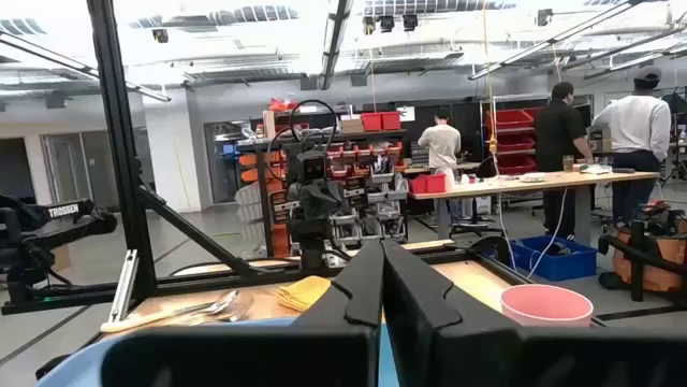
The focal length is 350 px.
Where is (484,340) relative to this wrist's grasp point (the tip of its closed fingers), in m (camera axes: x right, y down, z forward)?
(0.006, -0.001, -0.069)

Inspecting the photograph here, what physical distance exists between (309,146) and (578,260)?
8.577ft

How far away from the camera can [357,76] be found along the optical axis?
4.84 metres

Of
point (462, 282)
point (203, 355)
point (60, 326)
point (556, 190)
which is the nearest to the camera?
point (203, 355)

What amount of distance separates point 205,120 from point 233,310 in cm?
476.4

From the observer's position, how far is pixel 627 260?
7.235 feet

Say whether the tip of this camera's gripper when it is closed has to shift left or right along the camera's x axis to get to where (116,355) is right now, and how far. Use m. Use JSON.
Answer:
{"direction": "left", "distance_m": 0.033}

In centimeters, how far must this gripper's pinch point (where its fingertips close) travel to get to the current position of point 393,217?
228.1

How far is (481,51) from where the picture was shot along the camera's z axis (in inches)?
185.49

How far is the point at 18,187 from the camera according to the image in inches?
175.82

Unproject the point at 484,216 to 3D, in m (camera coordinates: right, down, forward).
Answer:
(1.482, 0.225, 3.680)

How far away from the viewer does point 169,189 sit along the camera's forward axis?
484.3 centimetres

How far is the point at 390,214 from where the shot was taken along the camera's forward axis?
2.35 meters

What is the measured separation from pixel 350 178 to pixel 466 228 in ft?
5.23

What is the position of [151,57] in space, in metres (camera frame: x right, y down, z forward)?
(-2.328, -1.658, 4.140)

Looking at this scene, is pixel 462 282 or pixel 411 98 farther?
pixel 411 98

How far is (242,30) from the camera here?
12.788 ft

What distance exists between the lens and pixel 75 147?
177.77 inches

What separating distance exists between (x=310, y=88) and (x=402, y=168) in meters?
3.02

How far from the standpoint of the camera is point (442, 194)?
2240mm

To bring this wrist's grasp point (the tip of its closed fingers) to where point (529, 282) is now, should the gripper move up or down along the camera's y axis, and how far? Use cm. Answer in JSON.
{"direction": "down", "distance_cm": 13.2}

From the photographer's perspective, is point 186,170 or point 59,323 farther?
point 186,170

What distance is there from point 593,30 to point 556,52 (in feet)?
1.44

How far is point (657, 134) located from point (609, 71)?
2846 millimetres

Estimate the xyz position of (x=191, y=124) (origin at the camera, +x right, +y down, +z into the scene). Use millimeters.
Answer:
(-2148, -994, 4830)

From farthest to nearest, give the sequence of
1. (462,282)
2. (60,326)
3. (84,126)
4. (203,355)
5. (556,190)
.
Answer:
(84,126)
(556,190)
(60,326)
(462,282)
(203,355)

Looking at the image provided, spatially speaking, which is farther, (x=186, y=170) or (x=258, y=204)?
(x=186, y=170)
